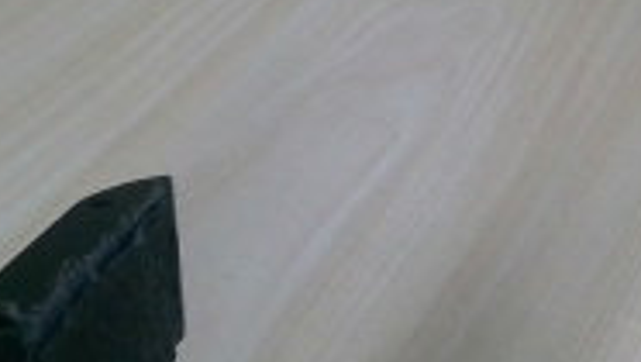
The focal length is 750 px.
For the point at x=325, y=77 and the point at x=408, y=287, whose distance to the camera is larger?
the point at x=325, y=77
For the point at x=618, y=249 and the point at x=342, y=25, whose distance to the camera is larger?
the point at x=342, y=25
Work out how far the point at x=239, y=5 is from the camera's viewpoint.
23.4 cm
How far off is the point at x=291, y=53 from the point at x=342, y=25?
1.9 cm
